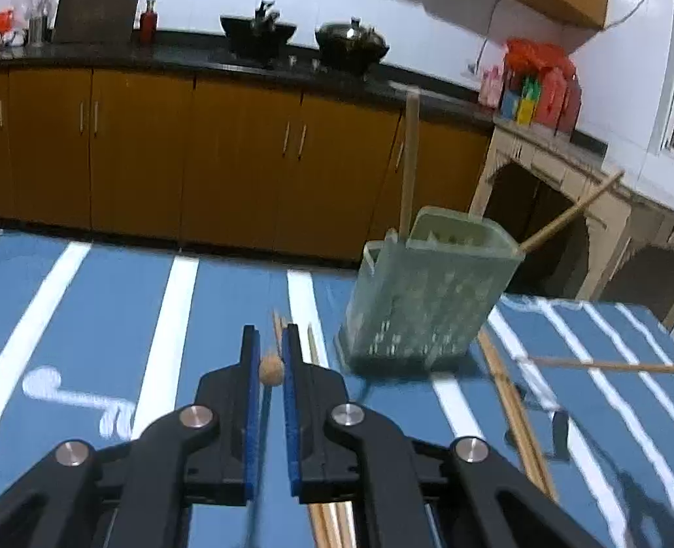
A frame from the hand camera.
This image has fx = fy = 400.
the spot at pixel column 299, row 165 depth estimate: 1.446 metres.
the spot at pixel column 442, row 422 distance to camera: 0.336 metres.
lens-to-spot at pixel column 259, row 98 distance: 1.271 metres.
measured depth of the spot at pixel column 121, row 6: 1.340 metres.
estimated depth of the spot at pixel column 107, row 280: 0.368 metres.
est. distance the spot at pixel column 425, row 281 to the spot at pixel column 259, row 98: 1.182 metres.
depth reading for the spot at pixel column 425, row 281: 0.312 metres.
